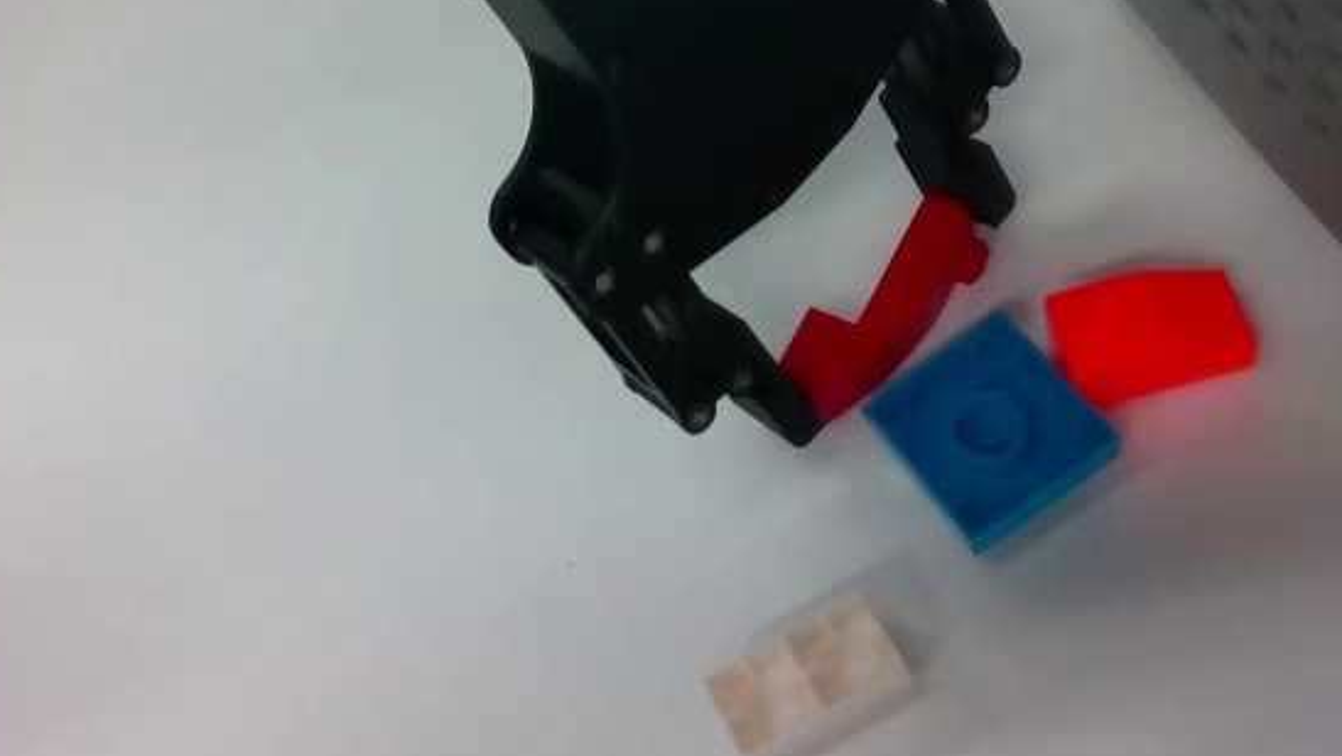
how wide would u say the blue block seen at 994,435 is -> Approx. 3.0cm
